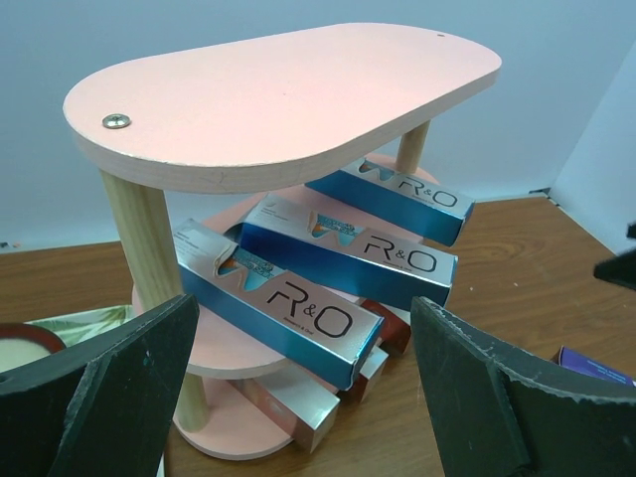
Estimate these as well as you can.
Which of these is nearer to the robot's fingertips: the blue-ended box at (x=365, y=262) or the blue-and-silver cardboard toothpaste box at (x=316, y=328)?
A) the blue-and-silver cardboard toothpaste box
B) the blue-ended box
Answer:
A
